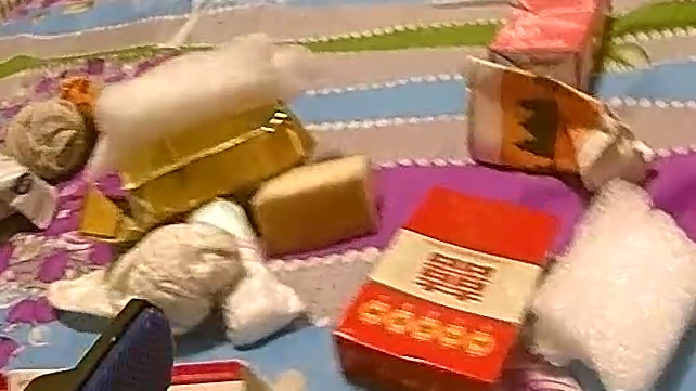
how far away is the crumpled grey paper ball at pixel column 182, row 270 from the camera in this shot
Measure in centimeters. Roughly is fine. 24 centimeters
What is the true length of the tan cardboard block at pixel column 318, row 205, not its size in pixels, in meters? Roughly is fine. 0.05 meters
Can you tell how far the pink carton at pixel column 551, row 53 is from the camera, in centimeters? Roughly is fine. 35 centimeters
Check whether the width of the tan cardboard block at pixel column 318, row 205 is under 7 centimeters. Yep
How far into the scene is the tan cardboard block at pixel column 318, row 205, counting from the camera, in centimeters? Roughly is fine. 28 centimeters
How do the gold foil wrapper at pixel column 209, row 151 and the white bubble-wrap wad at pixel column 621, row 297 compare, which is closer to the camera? The white bubble-wrap wad
